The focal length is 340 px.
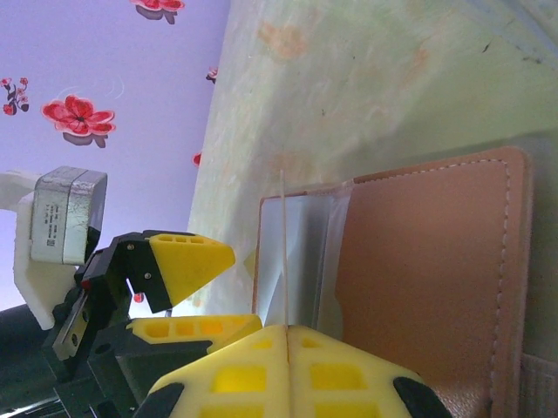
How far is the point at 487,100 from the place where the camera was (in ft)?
0.28

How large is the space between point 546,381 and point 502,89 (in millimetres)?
65

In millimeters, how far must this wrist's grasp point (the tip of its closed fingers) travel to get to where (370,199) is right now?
50

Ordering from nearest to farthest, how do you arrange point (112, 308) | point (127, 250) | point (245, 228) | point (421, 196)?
1. point (421, 196)
2. point (112, 308)
3. point (127, 250)
4. point (245, 228)

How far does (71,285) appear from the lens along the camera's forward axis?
0.631 ft

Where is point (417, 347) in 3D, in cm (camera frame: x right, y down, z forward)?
(3.3, 3.4, 8.2)

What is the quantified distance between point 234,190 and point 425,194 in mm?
251

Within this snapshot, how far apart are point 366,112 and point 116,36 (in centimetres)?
66.3

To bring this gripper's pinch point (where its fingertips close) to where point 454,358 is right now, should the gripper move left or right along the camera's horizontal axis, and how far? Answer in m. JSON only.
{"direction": "right", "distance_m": 0.036}

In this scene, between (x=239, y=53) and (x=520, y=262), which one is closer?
(x=520, y=262)

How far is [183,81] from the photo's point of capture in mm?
678

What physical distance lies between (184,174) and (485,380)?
2.238 feet

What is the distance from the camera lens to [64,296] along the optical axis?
18.2 centimetres

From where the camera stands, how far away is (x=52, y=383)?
17.0cm

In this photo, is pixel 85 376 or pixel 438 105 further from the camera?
pixel 85 376

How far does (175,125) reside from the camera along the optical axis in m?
0.68

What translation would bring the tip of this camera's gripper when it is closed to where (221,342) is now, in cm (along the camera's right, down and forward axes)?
(-2.8, 2.2, 5.5)

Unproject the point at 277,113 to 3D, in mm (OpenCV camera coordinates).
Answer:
(-3, -69, 244)

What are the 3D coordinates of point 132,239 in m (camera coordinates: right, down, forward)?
(-0.107, 0.022, 0.242)

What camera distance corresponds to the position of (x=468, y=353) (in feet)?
0.23

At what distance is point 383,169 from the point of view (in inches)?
4.75

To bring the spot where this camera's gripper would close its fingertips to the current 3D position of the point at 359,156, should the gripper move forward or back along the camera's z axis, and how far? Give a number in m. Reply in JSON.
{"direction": "forward", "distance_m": 0.044}

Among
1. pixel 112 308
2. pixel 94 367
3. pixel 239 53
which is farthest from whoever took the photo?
pixel 239 53

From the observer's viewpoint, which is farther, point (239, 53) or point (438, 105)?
point (239, 53)

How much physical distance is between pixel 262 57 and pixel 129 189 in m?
0.46

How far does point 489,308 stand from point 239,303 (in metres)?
0.20

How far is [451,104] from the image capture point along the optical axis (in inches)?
3.81
